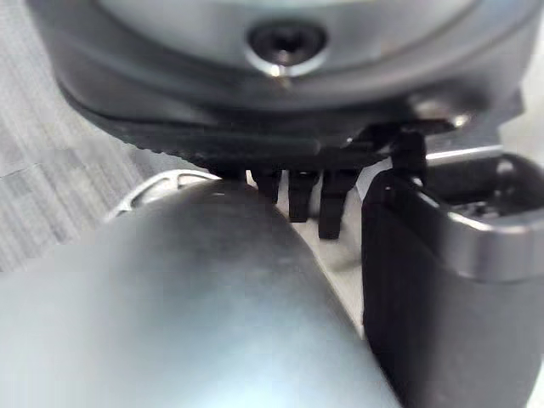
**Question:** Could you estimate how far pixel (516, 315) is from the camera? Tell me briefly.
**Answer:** Measured from the camera, pixel (516, 315) is 4.3cm away.

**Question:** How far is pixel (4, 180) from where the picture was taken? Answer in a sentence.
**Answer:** As far as I can tell, pixel (4, 180) is 49.4cm from the camera.

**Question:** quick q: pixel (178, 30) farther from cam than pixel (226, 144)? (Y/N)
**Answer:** N.

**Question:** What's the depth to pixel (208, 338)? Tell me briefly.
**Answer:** The photo places pixel (208, 338) at a depth of 5.4cm.

